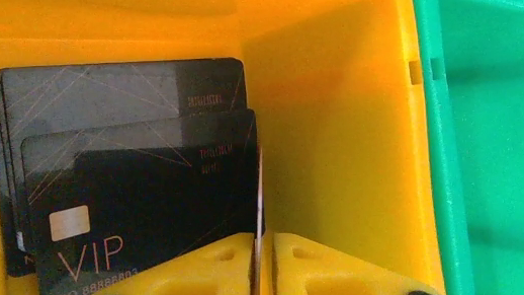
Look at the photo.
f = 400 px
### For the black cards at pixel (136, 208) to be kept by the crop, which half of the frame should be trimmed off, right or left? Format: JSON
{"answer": "right"}

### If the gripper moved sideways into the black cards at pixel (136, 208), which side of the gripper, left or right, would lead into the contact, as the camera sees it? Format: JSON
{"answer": "left"}

